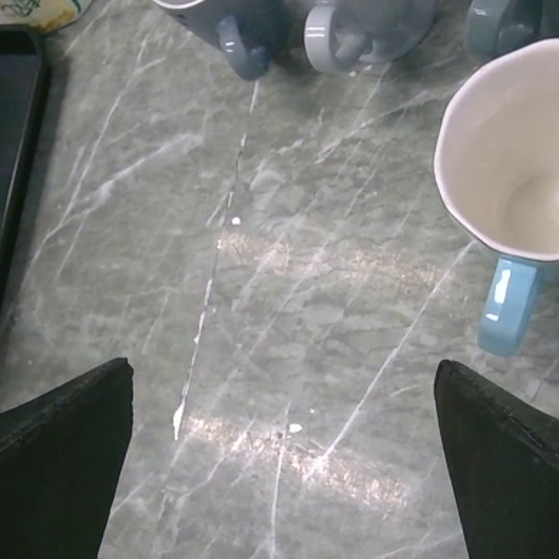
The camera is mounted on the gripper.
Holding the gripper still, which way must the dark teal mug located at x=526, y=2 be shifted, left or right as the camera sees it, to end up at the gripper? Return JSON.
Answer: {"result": "left"}
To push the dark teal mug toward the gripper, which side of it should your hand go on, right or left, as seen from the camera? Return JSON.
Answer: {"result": "right"}
